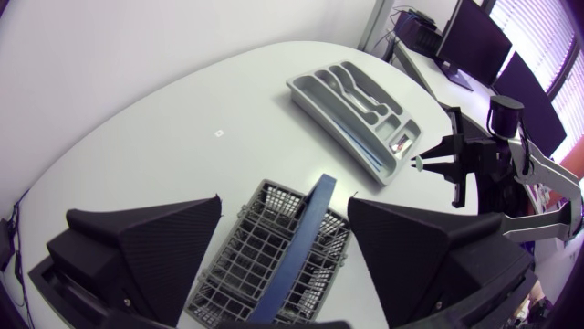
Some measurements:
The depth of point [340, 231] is eleven inches.
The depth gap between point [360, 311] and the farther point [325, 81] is twelve inches.
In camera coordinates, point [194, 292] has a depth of seven inches.
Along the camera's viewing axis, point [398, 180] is eighteen inches out.
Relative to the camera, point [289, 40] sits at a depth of thirty-two inches.
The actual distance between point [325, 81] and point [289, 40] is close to fourteen inches.
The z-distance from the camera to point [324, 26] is thirty-five inches.
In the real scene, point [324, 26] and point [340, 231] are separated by thirty-eight inches, point to point.
